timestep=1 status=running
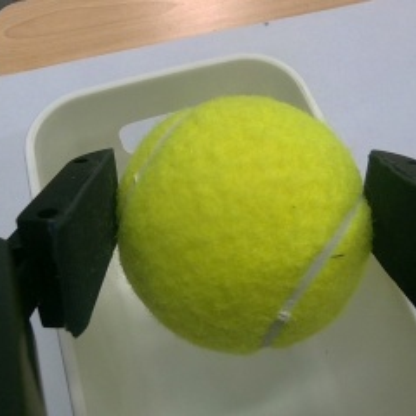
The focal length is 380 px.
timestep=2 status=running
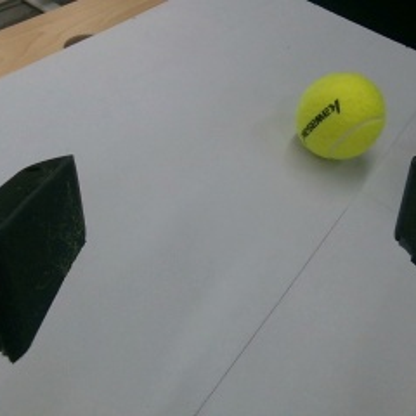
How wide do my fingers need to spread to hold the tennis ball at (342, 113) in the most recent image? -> 6.3 cm
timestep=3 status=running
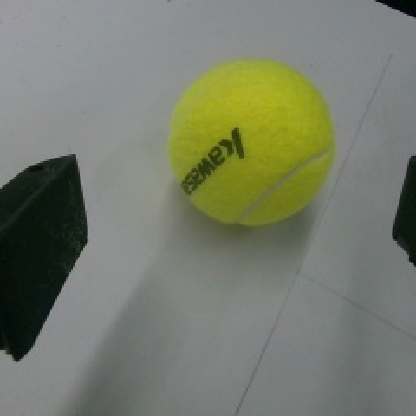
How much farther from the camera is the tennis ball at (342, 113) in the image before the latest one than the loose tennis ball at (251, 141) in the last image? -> 14.0 cm
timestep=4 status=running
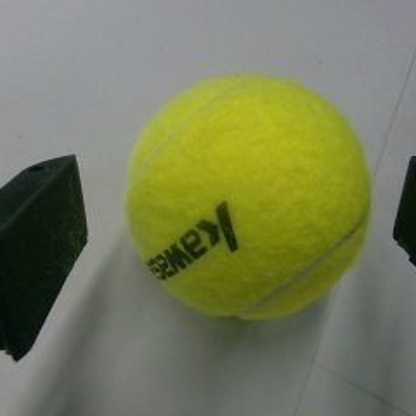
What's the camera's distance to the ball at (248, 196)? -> 7.6 cm
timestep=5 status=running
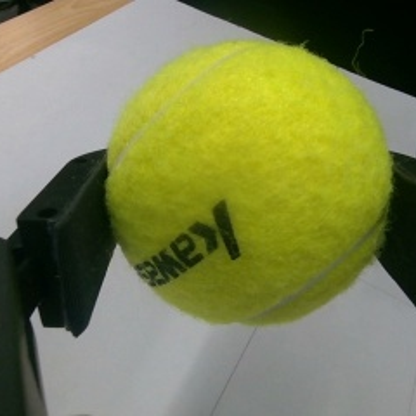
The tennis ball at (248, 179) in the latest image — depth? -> 7.5 cm
